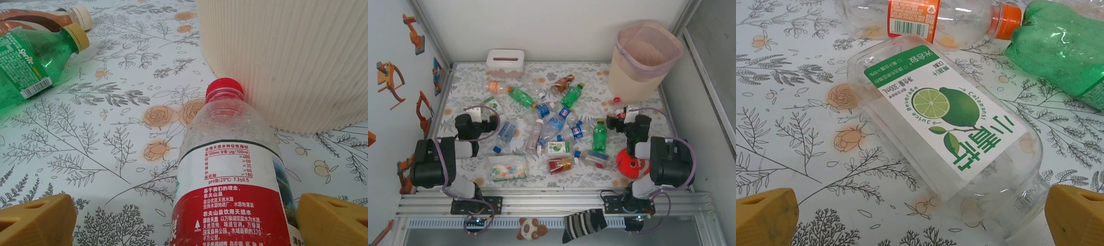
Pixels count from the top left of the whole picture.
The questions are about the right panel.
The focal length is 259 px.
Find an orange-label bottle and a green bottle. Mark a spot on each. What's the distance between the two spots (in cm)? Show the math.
Orange-label bottle: at (918, 5), depth: about 20.8 cm
Green bottle: at (1075, 51), depth: about 19.6 cm
Offset across the image: about 12.6 cm
Depth offset = 20.8 - 19.6 = 1.2 cm
Distance = sqrt(offset across the image^2 + depth offset^2) = sqrt(12.6^2 + 1.2^2) = 12.7 cm
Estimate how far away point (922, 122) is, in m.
0.145
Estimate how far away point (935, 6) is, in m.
0.207
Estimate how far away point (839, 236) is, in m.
0.141
